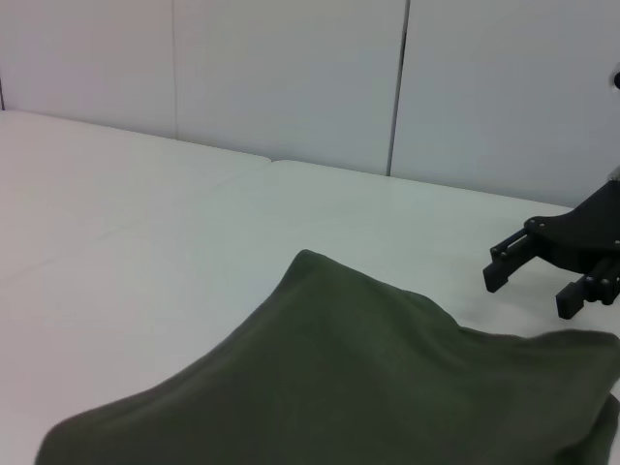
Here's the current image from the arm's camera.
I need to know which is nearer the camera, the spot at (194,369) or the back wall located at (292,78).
the spot at (194,369)
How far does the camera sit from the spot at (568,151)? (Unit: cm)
77.3 centimeters
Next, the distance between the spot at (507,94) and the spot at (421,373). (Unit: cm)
50.5 centimeters
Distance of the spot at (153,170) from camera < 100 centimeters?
yes
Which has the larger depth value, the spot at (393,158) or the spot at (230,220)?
the spot at (393,158)
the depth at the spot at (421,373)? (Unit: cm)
40.1 centimeters
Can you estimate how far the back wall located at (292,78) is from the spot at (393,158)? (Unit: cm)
19.4 centimeters
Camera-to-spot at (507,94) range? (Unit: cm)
77.9 centimeters
